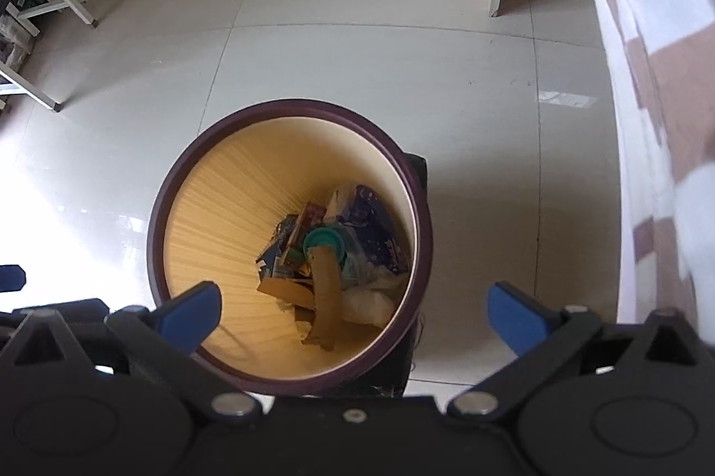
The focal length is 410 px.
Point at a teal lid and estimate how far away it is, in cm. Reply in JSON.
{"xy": [322, 235], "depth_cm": 49.2}
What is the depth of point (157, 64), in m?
1.041
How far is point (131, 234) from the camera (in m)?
0.901
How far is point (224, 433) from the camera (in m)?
0.046
